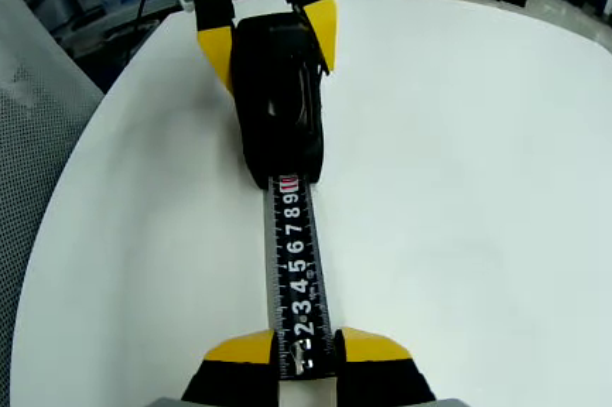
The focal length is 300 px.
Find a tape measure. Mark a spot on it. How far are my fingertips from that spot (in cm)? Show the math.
Where the fingertips would meet: pixel (319, 327), depth: about 12.5 cm
Tape measure: pixel (297, 297), depth: about 12.5 cm
Forward = object depth - fingertip depth = 12.5 - 12.5 = 0.0 cm
Right of the fingertips: about -1.0 cm
Down from the fingertips: about -1.5 cm
Total distance = sqrt(forward^2 + right^2 + down^2) = sqrt(0.0^2 + (-1.0)^2 + (-1.5)^2) = 1.8 cm
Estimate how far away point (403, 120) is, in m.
0.218
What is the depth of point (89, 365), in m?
0.109
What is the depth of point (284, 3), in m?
0.412
